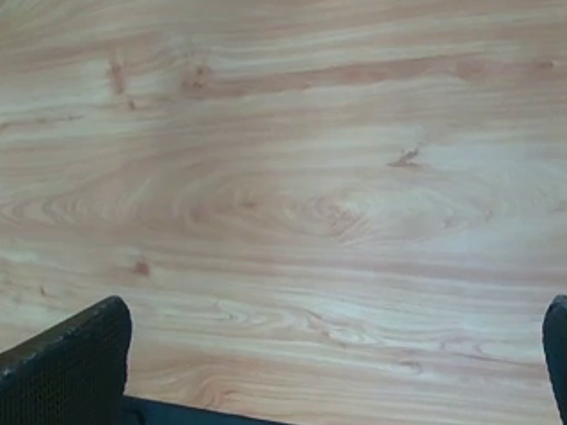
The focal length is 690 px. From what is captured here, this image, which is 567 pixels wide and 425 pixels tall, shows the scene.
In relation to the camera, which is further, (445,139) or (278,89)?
(278,89)

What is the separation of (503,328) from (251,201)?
0.713 ft

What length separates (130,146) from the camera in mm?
616

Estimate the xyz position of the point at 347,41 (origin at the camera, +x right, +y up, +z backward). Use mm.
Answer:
(47, 123, -499)

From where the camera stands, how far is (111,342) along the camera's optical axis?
140 millimetres

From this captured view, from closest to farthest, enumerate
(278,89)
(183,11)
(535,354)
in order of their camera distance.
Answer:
(535,354)
(278,89)
(183,11)

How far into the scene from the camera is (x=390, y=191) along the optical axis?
48.6 cm

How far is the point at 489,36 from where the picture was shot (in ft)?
1.456

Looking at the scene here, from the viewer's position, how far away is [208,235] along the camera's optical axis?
0.573 metres

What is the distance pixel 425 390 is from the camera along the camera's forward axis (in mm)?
477

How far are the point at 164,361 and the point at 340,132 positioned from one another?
25.7 centimetres

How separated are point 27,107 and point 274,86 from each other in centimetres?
28.2

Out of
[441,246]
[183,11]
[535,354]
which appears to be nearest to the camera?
[535,354]

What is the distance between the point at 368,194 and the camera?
49.5cm

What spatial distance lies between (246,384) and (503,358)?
0.214 m

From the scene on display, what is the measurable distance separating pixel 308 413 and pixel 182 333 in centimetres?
13.3

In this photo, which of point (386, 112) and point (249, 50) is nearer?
point (386, 112)

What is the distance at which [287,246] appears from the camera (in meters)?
0.534

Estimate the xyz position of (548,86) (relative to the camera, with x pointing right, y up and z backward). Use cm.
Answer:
(16.8, 8.0, -42.5)

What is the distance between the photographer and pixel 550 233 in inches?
16.84

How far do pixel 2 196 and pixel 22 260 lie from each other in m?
0.068

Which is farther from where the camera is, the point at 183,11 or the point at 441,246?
the point at 183,11

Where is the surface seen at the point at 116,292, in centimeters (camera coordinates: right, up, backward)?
(-14.9, -7.2, -63.2)
